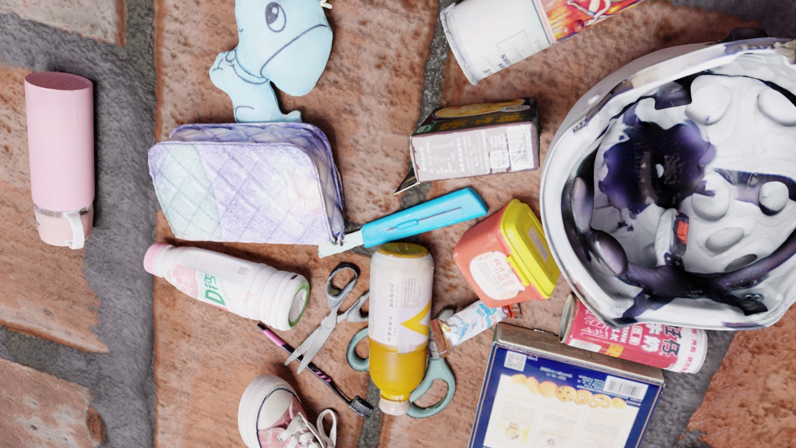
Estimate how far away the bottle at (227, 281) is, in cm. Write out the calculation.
Edge pixels: (144, 254), (305, 308)
Actual span: about 20.2 cm
Span in the image = sqrt((305 - 144)^2 + (308 - 254)^2) = 170 px
Focal length: about 570 px
Depth = focal length * actual span / span in the image = 570 * 20.2 / 170 = 67.7 cm
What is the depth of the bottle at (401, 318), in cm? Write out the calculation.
Edge pixels: (403, 241), (394, 415)
Actual span: about 19.1 cm
Span in the image = sqrt((403 - 394)^2 + (415 - 241)^2) = 174 px
Depth = focal length * actual span / span in the image = 570 * 19.1 / 174 = 62.6 cm
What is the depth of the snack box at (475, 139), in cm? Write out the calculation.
Edge pixels: (394, 194), (536, 98)
Actual span: about 15.4 cm
Span in the image = sqrt((536 - 394)^2 + (194 - 98)^2) = 171 px
Depth = focal length * actual span / span in the image = 570 * 15.4 / 171 = 51.3 cm
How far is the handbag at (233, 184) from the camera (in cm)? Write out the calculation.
Edge pixels: (152, 184), (341, 184)
Actual span: about 20.2 cm
Span in the image = 341 - 152 = 189 px
Depth = focal length * actual span / span in the image = 570 * 20.2 / 189 = 60.9 cm
